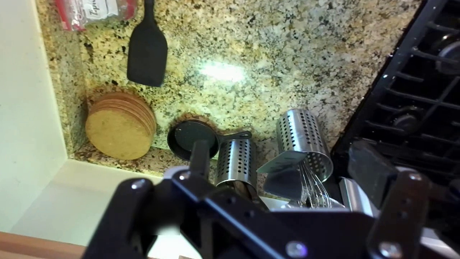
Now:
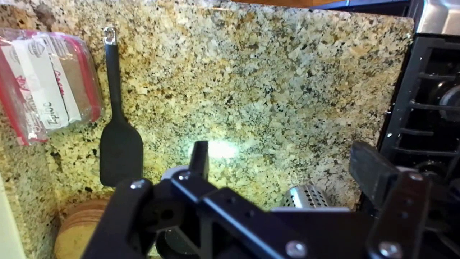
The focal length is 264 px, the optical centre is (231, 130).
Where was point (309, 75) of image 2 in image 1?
[330, 8]
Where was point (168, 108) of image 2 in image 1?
[195, 18]
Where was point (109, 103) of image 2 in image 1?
[142, 4]
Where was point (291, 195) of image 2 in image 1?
[288, 115]
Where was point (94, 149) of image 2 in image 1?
[123, 46]
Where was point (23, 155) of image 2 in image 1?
[64, 40]
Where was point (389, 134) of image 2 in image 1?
[385, 75]
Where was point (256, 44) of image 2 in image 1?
out of view
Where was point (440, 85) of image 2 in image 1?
[444, 37]
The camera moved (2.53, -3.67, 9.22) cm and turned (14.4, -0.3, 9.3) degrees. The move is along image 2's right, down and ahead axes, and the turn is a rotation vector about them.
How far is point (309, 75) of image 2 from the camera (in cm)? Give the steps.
Match in image 1: (330, 8)
Lens distortion: small
Without the rotation = (330, 8) rotated by (-14.4, 0.3, -9.3) degrees = (309, 68)
Disparity in y = 68 - 75 = -7 px, too small to triangulate
Estimated depth ~ 53.0 cm
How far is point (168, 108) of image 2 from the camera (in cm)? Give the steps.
Match in image 1: (195, 18)
Lens distortion: small
Without the rotation = (195, 18) rotated by (-14.4, 0.3, -9.3) degrees = (187, 96)
Disparity in x = 187 - 168 = 19 px
Pixels from centre = 187 - 231 = -44 px
Depth = (focal length * move right - pixels from centre * move ahead) / disparity = (264 * 2.53 - (-44) * 9.22) / 19 = (667.92 - (-405.68)) / 19 = 1073.6 / 19 = 56.5 cm
